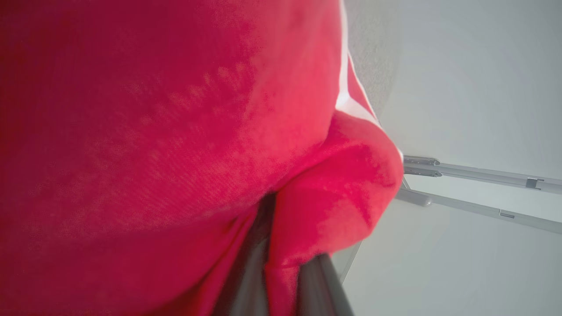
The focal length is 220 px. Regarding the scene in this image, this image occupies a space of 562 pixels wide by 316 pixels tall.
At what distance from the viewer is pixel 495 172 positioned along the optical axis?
636mm

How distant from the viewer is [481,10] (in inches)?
14.45

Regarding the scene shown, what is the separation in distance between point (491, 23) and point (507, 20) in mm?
24

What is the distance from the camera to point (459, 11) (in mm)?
386

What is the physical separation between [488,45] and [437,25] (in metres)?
0.10

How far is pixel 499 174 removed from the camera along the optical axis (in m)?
0.61

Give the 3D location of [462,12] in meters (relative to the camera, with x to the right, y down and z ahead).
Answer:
(0.340, -0.271, 0.385)

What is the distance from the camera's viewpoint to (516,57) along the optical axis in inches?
15.67

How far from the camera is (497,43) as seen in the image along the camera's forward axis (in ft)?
1.30

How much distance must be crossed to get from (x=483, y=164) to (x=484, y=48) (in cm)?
41.9

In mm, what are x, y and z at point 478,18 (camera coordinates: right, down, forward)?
(368, -257, 380)

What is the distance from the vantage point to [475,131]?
597 mm

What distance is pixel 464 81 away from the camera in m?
0.50

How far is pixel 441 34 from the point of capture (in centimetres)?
43.8

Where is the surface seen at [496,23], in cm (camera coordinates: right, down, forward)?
(39.5, -24.4, 36.9)

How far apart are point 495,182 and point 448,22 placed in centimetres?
49.2
